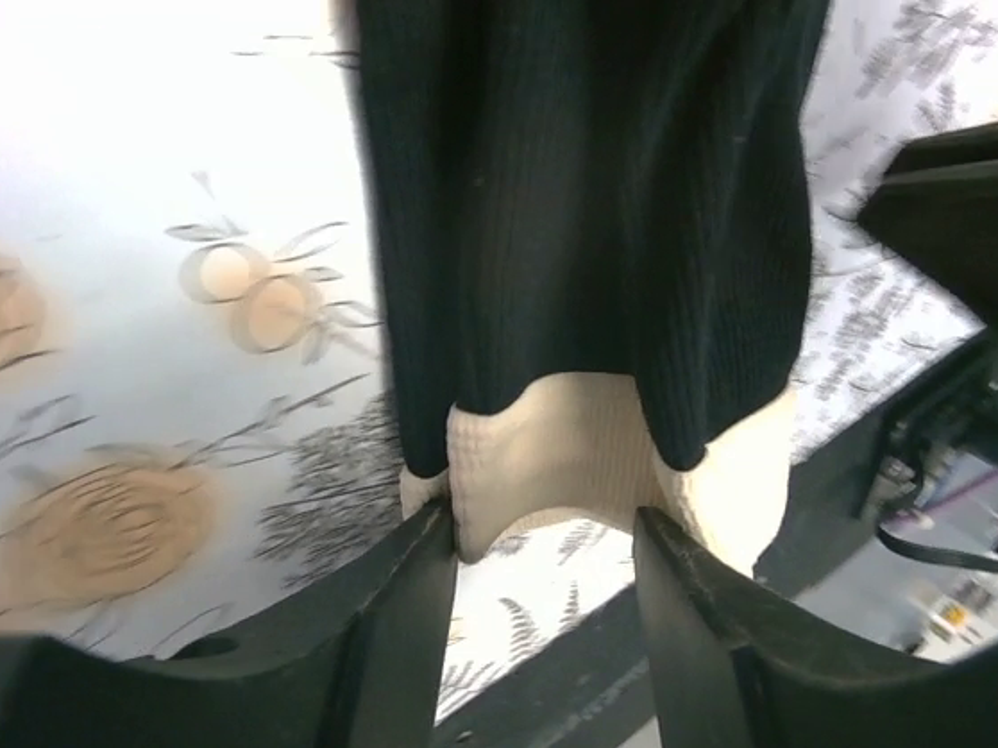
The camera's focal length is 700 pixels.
With 1.4 in more along my pointing direction, would I still be short of the black fabric located at x=592, y=204? Reply YES or NO.
Answer:
NO
